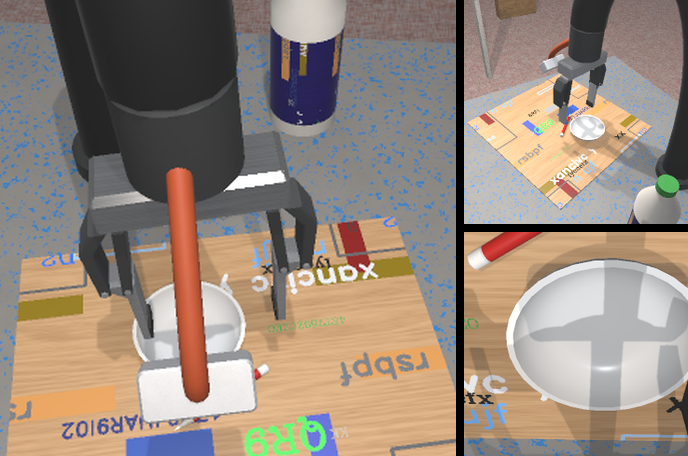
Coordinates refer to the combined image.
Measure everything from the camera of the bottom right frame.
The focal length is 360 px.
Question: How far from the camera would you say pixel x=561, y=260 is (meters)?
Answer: 0.158 meters

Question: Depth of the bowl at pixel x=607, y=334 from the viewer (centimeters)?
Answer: 18.0 centimeters

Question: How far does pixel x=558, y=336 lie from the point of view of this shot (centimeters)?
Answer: 18.1 centimeters

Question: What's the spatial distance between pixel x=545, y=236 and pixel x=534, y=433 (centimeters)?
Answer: 14.3 centimeters

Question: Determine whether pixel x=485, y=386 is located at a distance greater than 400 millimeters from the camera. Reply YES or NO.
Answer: NO

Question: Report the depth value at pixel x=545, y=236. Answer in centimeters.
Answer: 15.1 centimeters

